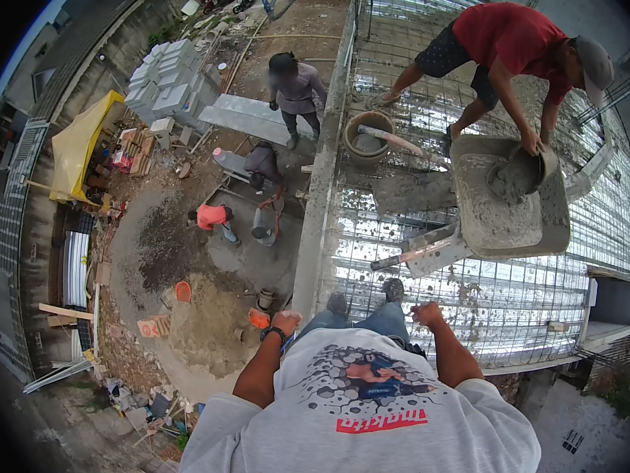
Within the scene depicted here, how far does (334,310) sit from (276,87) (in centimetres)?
201.0

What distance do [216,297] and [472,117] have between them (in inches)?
183.68

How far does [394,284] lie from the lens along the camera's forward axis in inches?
52.39

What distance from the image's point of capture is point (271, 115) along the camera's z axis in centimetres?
303.7

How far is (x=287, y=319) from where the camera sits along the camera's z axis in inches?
26.40

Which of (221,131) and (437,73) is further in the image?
(221,131)

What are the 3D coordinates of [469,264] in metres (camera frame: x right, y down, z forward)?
(0.993, 0.182, 1.328)

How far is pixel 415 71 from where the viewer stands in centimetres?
109.9

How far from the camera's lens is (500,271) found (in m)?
1.275

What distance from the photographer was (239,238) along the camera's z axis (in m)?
4.429

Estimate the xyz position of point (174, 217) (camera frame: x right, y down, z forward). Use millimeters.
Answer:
(-3186, -446, 4798)

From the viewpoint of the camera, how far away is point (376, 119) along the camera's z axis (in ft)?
3.935

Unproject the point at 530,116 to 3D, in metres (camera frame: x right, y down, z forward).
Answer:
(1.936, -1.138, 1.331)

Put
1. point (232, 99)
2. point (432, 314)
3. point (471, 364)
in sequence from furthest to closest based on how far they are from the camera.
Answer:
point (232, 99) > point (432, 314) > point (471, 364)

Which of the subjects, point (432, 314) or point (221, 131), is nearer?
point (432, 314)

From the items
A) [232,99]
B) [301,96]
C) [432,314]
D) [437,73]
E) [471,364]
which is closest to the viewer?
[471,364]

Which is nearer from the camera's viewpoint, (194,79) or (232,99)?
(232,99)

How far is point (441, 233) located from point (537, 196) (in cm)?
67.0

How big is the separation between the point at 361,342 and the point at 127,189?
23.918 feet

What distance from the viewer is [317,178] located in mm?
1869

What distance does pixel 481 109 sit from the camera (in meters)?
1.004

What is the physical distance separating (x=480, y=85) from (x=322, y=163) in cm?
130.1

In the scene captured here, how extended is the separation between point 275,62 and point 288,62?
0.363ft
